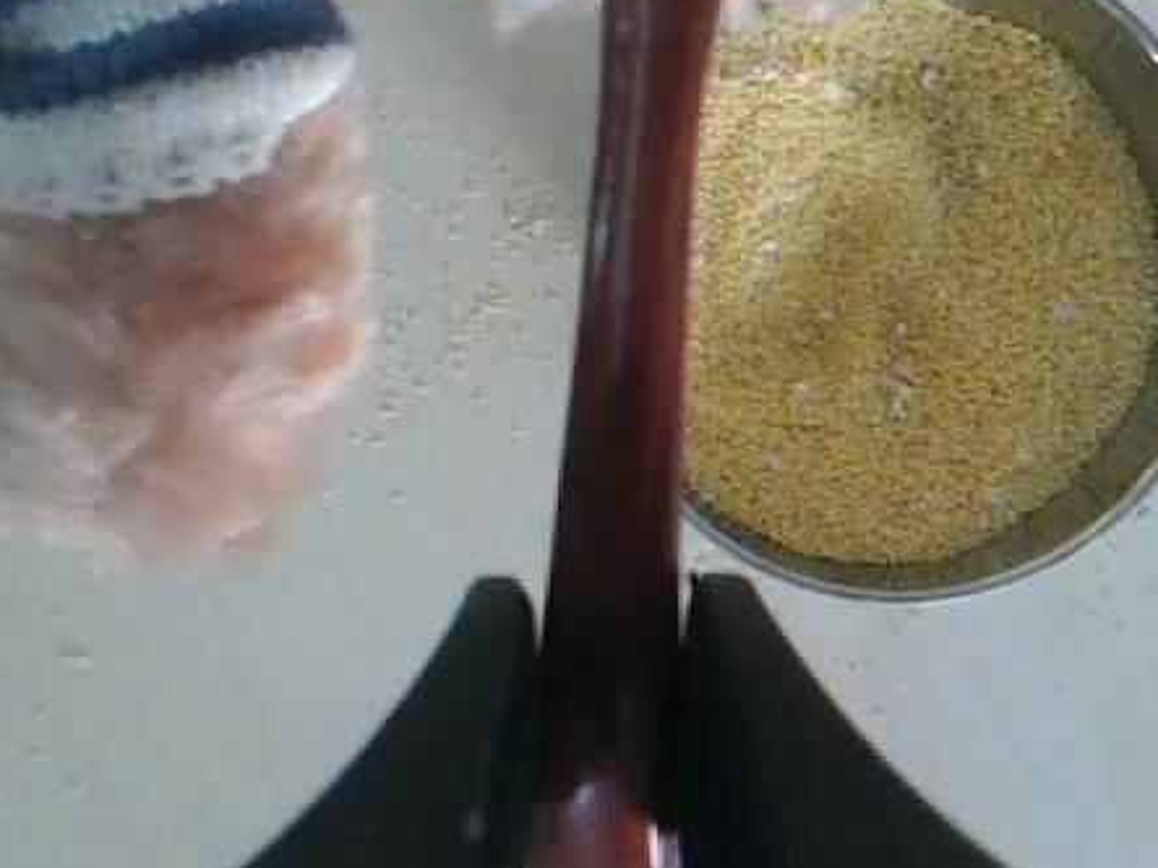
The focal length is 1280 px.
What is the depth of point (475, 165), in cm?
32.0
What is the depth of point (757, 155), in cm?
27.9
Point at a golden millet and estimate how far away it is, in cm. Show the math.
Position in the image: (924, 280)
Endpoints: (917, 557), (931, 0)
Span in pixels = √((931 − 917)² + (557 − 0)²) = 557 px
Real span ≈ 12.4 cm
Distance from the camera = focal length × real span / span in pixels = 1280 × 12.4 / 557 = 28.5 cm
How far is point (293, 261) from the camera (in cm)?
14.9
